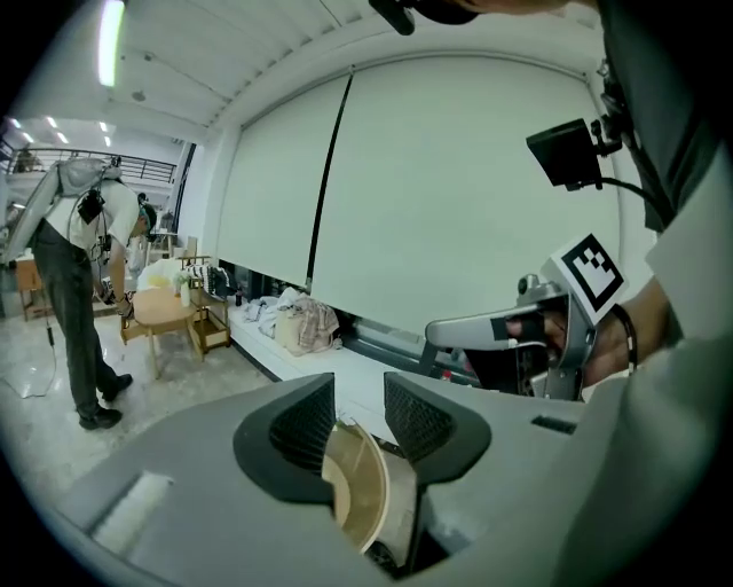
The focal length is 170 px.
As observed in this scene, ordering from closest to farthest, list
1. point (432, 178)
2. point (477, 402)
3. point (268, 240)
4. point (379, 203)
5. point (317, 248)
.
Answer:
point (477, 402) < point (432, 178) < point (379, 203) < point (317, 248) < point (268, 240)

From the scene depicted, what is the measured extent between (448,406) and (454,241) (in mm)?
816

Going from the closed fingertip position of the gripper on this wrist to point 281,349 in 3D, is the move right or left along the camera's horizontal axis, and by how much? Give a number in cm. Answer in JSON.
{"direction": "left", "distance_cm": 54.7}

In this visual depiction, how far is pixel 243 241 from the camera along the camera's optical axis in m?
1.498

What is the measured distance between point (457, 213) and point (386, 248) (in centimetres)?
38.8

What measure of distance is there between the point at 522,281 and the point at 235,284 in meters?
1.790

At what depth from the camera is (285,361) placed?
3.298ft

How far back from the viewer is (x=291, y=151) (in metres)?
1.140

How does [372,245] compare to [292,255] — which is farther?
[292,255]

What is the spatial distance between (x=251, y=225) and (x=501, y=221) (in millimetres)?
1896

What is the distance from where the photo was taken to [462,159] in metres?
0.668

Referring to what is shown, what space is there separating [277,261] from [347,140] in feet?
3.315

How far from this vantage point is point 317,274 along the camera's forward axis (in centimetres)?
110.2

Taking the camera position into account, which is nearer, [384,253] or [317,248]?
[384,253]

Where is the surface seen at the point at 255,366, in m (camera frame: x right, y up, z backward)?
(-0.928, -0.636, -1.254)

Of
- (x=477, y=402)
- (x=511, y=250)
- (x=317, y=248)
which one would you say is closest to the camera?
(x=477, y=402)

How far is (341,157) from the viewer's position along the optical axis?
3.126 ft

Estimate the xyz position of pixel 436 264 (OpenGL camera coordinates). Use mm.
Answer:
(337, 128, -780)

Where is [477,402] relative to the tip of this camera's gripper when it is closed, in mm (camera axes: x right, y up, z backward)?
(45, 0, 45)

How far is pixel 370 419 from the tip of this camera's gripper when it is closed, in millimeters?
879

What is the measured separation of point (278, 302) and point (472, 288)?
110.8 centimetres

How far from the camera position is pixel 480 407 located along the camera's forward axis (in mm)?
61

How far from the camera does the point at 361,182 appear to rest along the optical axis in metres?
0.911

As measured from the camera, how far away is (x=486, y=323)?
0.130m

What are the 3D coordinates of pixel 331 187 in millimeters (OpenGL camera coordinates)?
(-219, 666, -1002)

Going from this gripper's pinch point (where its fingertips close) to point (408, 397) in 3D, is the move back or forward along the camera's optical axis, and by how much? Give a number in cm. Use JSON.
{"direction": "back", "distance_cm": 2.0}
